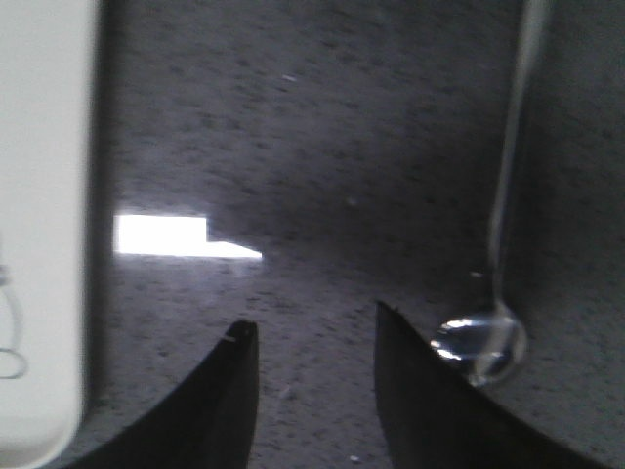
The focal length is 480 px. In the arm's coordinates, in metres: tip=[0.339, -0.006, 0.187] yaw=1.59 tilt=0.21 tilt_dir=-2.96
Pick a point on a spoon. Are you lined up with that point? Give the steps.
Spoon: pixel (482, 342)
Going straight down, the gripper lands at: (326, 274)
Error right in the picture ≈ 0.062 m
Error up in the picture ≈ -0.029 m
Picture right, in the arm's axes = (cos(yaw), sin(yaw)) = (cos(1.59), sin(1.59)) = (-0.019, 1.000)
Picture up, in the arm's axes = (-sin(yaw), cos(yaw)) = (-1.000, -0.019)
Move = error right · picture right + error up · picture up = 0.062 · (-0.019, 1.000) + (-0.029) · (-1.000, -0.019) = (0.028, 0.063) m
New position = tip + move = (0.339, -0.006) + (0.028, 0.063) = (0.367, 0.057) m
Length of the move = √(0.028² + 0.063²) = 0.069 m
Lined up (within 0.02 m)? 0.069 ≥ 0.02, so no
